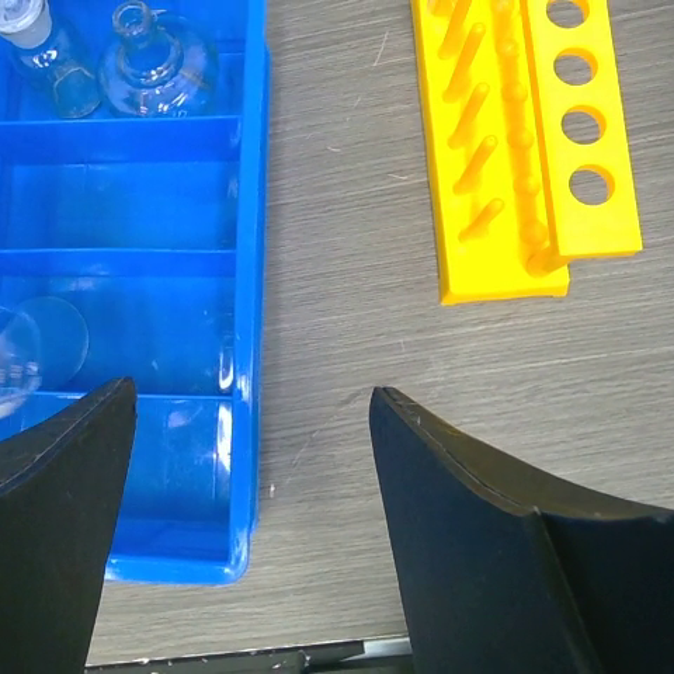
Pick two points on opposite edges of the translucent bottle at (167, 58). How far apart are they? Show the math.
True size: about 7.0 cm
Endpoints: (103, 58), (216, 58)
Size in pixels = 216 - 103 = 113 px
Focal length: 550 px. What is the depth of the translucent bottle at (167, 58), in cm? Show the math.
Distance from the camera = focal length * true size / size in pixels = 550 * 7.0 / 113 = 34.1 cm
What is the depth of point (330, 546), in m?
0.34
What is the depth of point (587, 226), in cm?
26.4
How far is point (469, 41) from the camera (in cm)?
30.1
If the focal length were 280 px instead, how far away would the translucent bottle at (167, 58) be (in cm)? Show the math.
Distance from the camera = focal length * true size / size in pixels = 280 * 7.0 / 113 = 17.3 cm
